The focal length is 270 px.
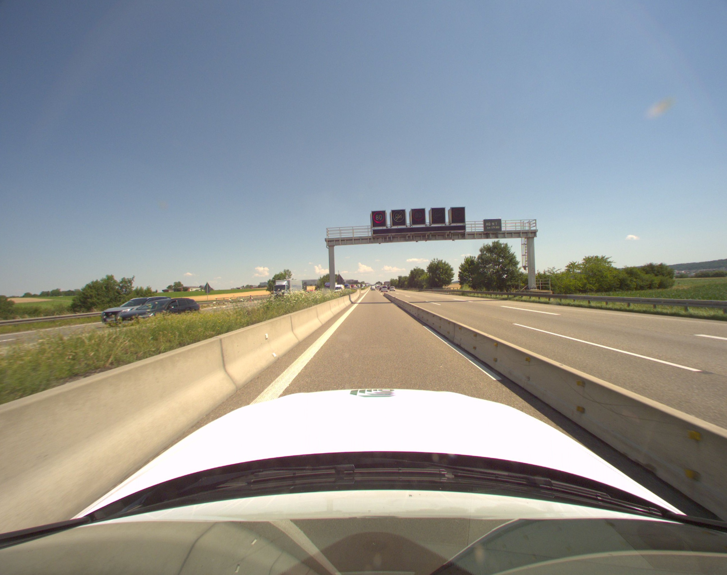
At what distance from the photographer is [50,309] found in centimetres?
4471

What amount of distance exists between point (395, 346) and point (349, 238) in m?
21.0

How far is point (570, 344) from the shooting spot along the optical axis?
22.5ft

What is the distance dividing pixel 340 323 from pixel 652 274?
286ft

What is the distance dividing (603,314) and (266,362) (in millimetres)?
15911

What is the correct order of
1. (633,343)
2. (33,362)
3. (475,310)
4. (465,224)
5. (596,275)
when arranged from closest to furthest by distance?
(33,362)
(633,343)
(475,310)
(465,224)
(596,275)

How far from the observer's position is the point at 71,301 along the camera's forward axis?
43.1 m

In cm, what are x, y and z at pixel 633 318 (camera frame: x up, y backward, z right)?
(-138, -1158, 1127)

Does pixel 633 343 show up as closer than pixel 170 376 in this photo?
No

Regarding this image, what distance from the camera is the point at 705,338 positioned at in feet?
24.4

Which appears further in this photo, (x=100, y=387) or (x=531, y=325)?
(x=531, y=325)

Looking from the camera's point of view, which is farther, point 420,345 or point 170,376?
point 420,345

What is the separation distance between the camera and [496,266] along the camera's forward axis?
56.6m

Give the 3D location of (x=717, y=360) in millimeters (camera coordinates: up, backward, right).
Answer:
(-1439, -5289, 6780)

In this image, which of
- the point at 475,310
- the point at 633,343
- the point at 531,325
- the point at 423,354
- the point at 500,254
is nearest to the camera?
the point at 423,354

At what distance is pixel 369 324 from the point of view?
37.3 ft

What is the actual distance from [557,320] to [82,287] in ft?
204

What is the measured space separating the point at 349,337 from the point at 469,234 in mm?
22176

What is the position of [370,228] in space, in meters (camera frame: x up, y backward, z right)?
(5.59, -26.91, 0.23)

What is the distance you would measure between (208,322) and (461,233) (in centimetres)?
2474

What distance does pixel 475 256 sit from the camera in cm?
6841

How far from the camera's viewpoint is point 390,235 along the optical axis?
26637 millimetres

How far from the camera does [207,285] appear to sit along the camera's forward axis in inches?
1514
